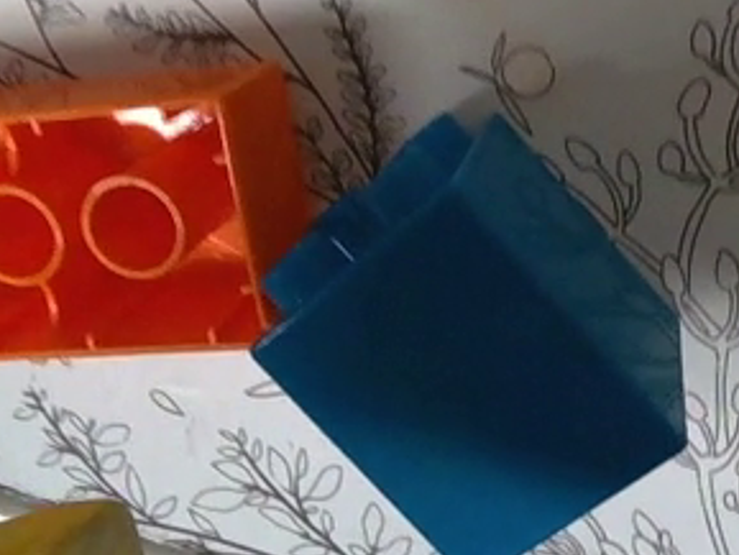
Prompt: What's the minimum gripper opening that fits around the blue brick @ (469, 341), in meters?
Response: 0.042m

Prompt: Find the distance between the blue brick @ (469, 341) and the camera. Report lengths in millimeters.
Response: 105mm

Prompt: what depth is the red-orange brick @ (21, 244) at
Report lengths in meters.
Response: 0.126m

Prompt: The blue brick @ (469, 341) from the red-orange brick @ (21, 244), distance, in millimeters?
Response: 62mm

